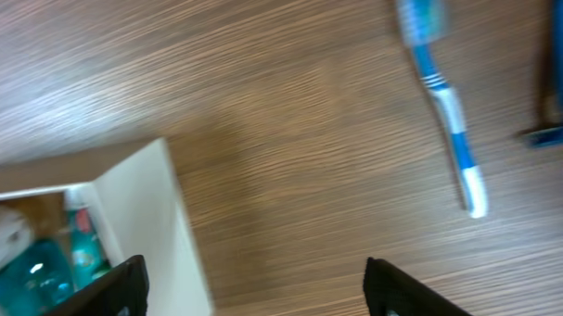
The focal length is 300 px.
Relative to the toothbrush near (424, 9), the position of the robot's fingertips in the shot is lower.
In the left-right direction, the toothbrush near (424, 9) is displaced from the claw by 10.8 centimetres right.
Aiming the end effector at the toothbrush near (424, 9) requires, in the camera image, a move up.
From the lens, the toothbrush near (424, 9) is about 20.3 centimetres away.
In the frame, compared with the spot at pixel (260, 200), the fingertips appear lower.
